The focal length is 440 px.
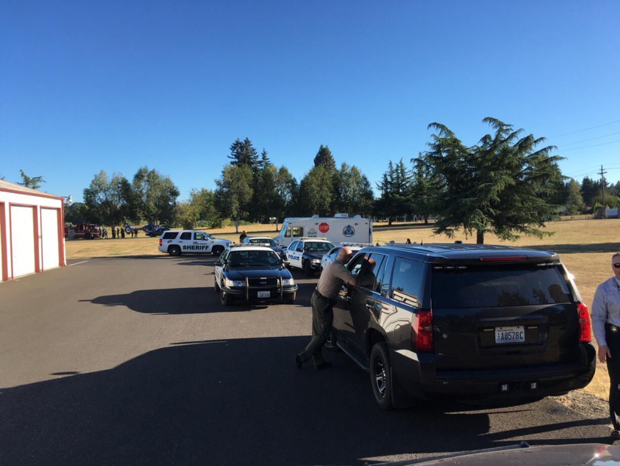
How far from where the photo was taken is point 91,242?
5994 cm

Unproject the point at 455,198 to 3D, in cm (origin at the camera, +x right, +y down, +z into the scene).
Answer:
(740, -173, 2223)

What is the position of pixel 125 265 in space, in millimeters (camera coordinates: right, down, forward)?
(-11341, 1976, 26969)

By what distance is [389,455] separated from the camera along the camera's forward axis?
3.85 metres

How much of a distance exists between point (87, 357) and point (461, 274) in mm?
6066

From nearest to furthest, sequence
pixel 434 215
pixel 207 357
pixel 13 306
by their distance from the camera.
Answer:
pixel 207 357, pixel 13 306, pixel 434 215

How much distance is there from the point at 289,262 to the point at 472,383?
59.1 ft

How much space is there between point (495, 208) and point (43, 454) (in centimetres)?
2170

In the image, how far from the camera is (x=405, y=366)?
4.22 meters

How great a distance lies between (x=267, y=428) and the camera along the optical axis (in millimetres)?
4422

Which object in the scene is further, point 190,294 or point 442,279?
point 190,294

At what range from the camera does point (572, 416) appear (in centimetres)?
471

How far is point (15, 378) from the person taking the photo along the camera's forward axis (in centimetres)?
609

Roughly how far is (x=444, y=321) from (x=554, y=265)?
4.23 feet

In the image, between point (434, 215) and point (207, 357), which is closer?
point (207, 357)

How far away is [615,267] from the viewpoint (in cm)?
414

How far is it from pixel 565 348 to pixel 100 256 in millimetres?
37779

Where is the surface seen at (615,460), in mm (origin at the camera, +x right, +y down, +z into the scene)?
(1482, 1104, 2129)

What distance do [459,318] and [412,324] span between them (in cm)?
44

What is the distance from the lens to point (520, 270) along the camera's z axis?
13.8ft

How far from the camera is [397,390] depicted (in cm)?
452

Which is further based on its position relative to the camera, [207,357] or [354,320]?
[207,357]

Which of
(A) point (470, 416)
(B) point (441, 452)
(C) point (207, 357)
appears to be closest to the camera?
(B) point (441, 452)
